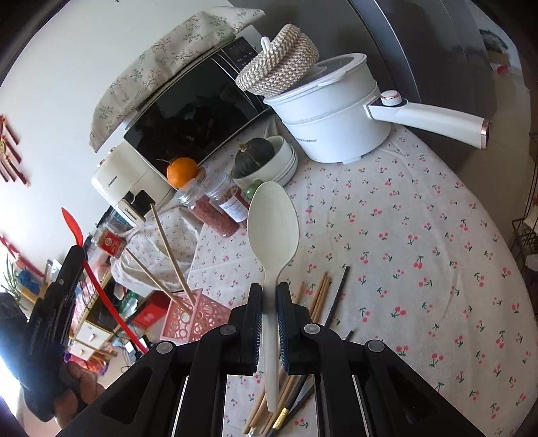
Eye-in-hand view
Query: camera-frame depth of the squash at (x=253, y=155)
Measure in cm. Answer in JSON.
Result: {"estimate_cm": 42.4}
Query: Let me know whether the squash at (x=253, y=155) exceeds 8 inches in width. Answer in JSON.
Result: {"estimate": false}
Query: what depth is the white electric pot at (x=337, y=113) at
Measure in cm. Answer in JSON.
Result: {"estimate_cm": 28.8}
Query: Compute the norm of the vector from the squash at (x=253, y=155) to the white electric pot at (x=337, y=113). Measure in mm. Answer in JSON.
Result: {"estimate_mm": 203}
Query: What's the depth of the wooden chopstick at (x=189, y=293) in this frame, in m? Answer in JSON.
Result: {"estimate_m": 0.254}
